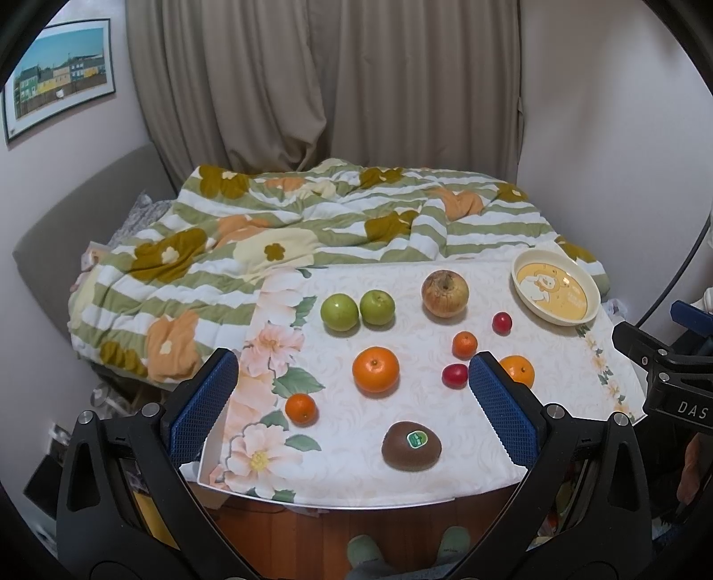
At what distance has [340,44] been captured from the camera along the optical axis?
988mm

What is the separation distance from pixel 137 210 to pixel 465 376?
58.11 inches

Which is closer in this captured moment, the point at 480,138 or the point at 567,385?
the point at 567,385

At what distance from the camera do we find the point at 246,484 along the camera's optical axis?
0.222 m

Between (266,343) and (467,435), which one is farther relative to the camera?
(266,343)

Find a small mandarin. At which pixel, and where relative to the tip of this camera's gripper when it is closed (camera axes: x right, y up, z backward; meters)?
(301,408), offset (-0.060, -0.121, -0.154)

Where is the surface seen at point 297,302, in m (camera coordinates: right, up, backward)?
(-0.097, -0.050, -0.454)

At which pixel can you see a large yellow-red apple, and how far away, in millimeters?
(445, 294), 377 millimeters

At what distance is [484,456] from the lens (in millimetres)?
241

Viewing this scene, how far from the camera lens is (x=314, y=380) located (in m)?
0.344

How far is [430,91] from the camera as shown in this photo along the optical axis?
3.865ft

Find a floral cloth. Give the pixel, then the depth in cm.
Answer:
(445, 468), 23.9 cm

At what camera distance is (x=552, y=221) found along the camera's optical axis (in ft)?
3.505

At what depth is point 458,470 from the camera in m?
0.234

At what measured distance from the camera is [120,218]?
3.076 feet

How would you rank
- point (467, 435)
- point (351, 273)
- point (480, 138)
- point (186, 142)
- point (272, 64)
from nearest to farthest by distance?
point (467, 435) → point (351, 273) → point (272, 64) → point (186, 142) → point (480, 138)

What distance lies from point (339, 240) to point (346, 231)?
0.044 m

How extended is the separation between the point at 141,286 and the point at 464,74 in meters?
1.737

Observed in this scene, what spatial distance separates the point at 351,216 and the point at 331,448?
2.627 feet

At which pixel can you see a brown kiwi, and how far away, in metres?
[412,445], 0.233 metres

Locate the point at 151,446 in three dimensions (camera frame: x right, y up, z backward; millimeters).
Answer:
(-55, -47, -48)
